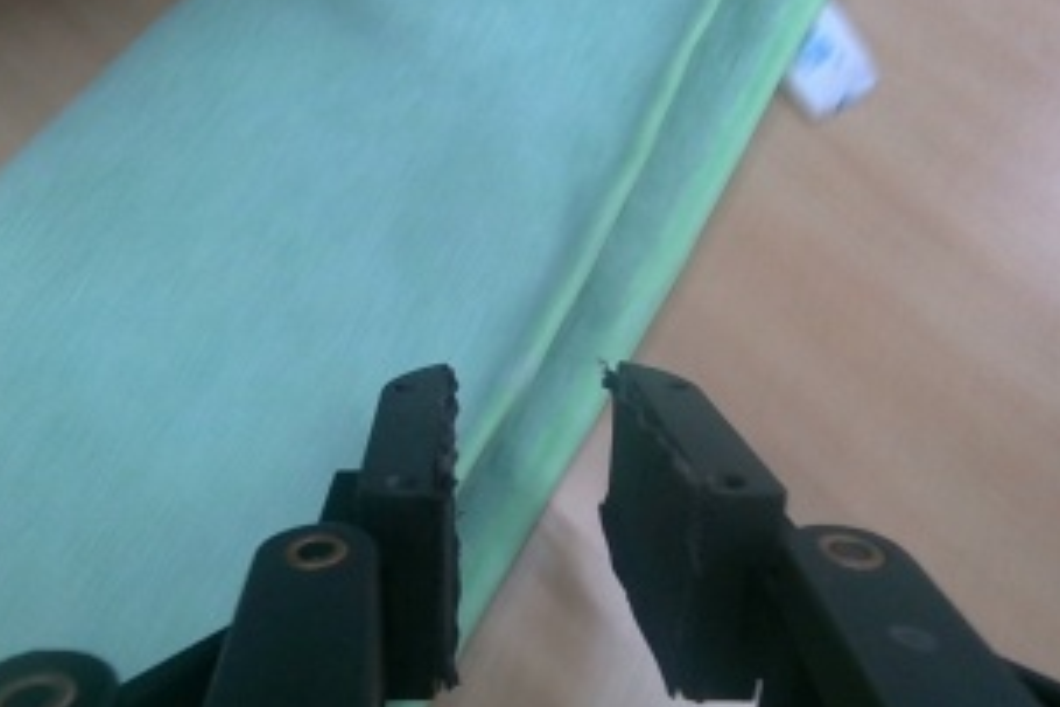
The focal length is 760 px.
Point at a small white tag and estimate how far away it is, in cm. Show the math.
Pixel: (834, 61)
Edges: (803, 40), (862, 100)
Apparent size = sqrt((862 - 803)^2 + (100 - 40)^2) = 84 px
Physical size ≈ 2.1 cm
Depth = focal length * physical size / apparent size = 760 * 2.1 / 84 = 19.0 cm
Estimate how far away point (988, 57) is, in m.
0.18
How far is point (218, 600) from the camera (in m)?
0.13
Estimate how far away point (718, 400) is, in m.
0.15
